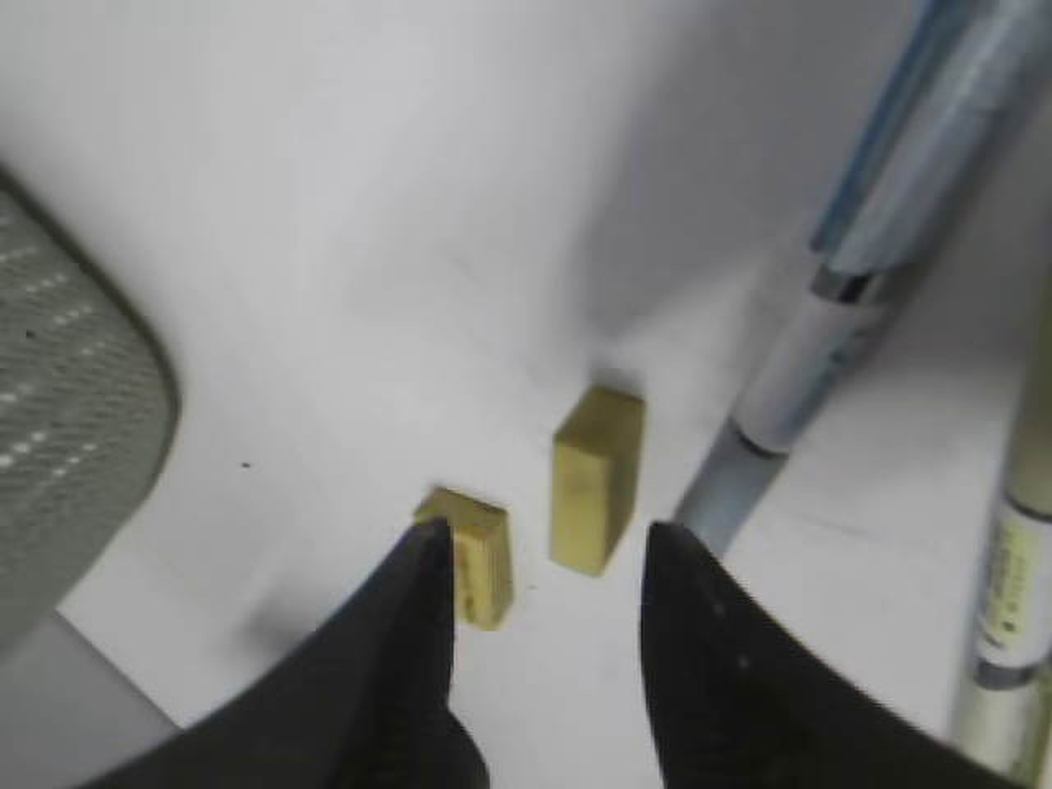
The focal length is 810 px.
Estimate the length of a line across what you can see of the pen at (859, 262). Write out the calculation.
Actual size ≈ 1.2 cm
Opposite edges: (835, 248), (901, 288)
Size in pixels = sqrt((901 - 835)^2 + (288 - 248)^2) = 77 px
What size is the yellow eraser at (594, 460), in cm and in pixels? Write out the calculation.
Actual size ≈ 4.1 cm
Opposite edges: (581, 571), (604, 389)
Size in pixels = sqrt((604 - 581)^2 + (571 - 389)^2) = 183 px
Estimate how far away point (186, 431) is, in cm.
26.6
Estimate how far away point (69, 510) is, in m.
0.19
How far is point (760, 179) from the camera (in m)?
0.13
